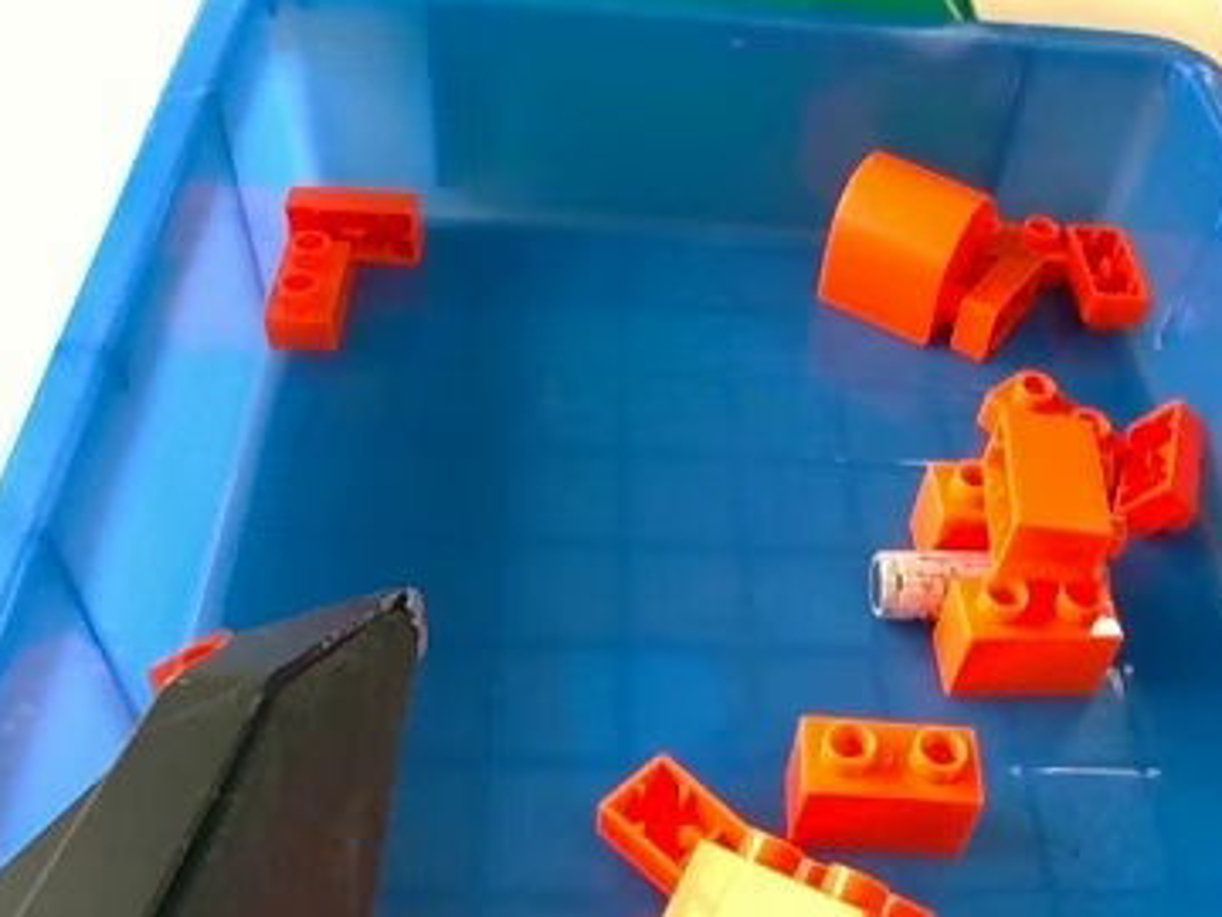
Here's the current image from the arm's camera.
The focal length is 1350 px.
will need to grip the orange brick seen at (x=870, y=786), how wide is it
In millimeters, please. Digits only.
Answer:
21
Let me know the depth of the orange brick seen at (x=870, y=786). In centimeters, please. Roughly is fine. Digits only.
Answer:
22
